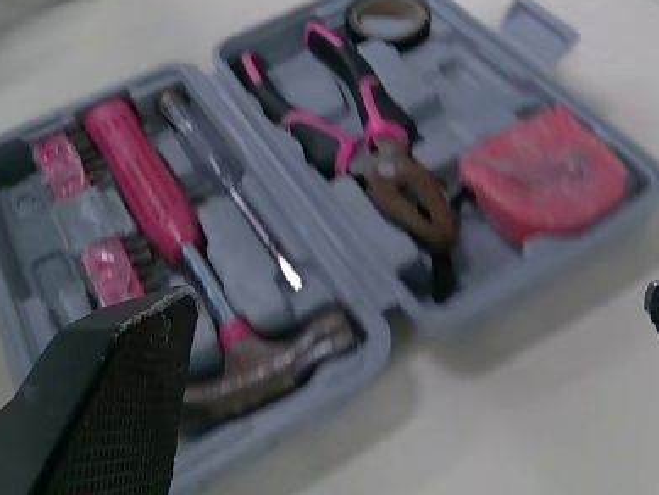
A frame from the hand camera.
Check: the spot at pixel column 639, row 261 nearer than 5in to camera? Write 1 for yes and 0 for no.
0

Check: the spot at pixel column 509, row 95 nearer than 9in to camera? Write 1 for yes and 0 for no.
0

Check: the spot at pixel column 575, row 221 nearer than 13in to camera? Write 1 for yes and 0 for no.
1

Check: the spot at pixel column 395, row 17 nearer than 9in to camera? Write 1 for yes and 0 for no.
0

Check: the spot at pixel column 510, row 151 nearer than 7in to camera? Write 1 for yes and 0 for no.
0

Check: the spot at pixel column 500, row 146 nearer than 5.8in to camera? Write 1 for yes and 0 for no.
0

